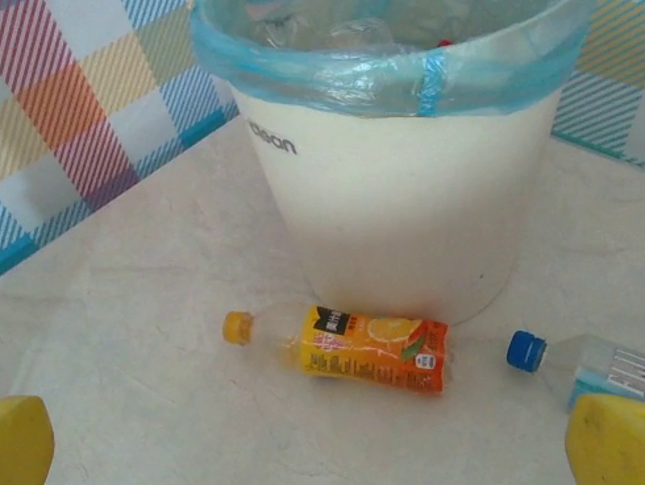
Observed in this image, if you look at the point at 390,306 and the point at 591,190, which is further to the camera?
the point at 591,190

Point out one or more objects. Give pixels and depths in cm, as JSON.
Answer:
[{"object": "orange-labelled bottle", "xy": [373, 348], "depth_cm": 42.6}]

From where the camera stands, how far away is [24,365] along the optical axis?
0.535 meters

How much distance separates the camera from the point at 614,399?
0.087m

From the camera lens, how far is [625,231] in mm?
537

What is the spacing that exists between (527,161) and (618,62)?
298 mm

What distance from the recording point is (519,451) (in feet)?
1.354

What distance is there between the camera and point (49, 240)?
72.7 centimetres

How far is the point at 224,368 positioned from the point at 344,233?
20.2 cm

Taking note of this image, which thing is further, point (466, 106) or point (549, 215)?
point (549, 215)

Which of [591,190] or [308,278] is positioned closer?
[308,278]

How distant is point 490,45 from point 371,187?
112 millimetres

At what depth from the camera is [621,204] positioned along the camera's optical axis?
560mm

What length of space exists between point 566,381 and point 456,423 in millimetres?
96

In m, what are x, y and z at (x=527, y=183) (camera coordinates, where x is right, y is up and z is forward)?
(0.153, 0.044, 0.392)

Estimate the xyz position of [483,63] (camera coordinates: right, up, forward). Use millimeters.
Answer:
(82, 92, 265)

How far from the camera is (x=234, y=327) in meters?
0.473

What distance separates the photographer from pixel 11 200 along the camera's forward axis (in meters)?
0.660
